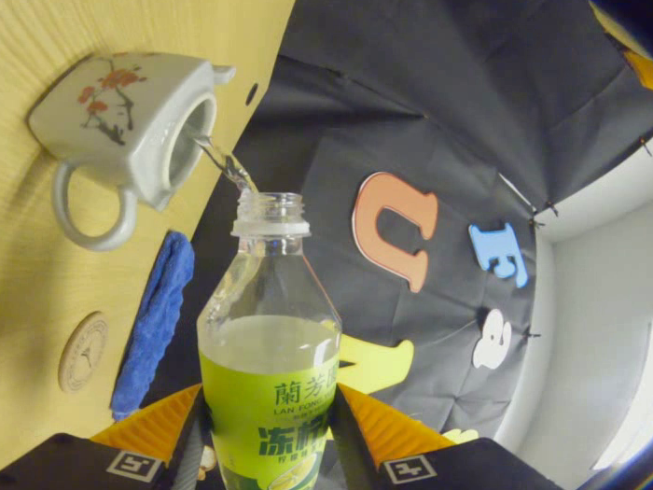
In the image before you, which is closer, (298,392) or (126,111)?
(126,111)

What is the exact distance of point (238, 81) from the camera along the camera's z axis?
427 millimetres

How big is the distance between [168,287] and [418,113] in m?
1.058

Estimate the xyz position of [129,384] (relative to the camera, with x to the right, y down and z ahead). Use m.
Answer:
(-0.289, 0.241, 0.337)

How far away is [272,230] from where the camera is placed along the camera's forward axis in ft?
0.374

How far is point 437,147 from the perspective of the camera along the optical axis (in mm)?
1026

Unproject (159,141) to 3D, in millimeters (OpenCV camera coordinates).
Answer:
(-57, -43, 88)

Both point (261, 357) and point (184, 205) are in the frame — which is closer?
point (261, 357)

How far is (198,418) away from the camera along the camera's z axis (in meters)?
0.097

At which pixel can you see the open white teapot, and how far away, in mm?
(115, 119), 77 mm

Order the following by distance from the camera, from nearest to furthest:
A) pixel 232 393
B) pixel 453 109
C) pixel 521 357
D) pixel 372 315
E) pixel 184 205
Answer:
pixel 232 393 → pixel 184 205 → pixel 372 315 → pixel 453 109 → pixel 521 357

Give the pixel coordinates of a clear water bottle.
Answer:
(269, 352)

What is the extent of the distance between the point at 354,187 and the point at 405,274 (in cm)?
31.2

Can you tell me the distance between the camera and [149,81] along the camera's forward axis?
8.2cm

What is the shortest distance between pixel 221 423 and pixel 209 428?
1.8 cm

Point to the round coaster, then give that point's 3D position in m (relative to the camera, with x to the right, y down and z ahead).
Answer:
[82,352], at (-0.213, 0.109, 0.186)

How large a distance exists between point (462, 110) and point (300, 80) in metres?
0.602

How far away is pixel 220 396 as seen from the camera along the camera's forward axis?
4.00 inches

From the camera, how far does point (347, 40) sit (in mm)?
742

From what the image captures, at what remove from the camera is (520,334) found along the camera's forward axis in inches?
44.50
